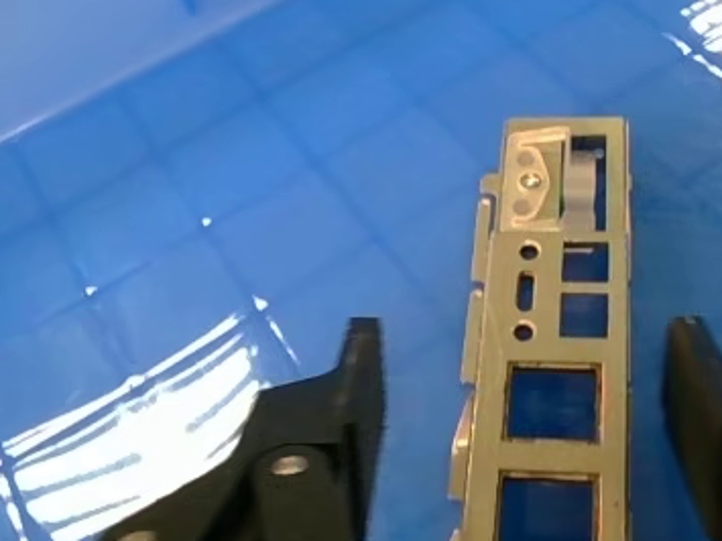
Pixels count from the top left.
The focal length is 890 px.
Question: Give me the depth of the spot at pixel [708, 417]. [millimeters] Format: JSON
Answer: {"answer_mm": 134}

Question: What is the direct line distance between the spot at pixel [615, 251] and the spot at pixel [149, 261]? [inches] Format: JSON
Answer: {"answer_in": 4.7}

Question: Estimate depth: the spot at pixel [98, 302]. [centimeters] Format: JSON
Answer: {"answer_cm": 22.9}

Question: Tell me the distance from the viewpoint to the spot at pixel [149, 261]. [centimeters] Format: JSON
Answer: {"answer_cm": 23.3}

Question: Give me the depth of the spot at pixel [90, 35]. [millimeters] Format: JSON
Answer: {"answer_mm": 266}

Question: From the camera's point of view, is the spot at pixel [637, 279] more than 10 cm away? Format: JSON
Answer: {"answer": true}

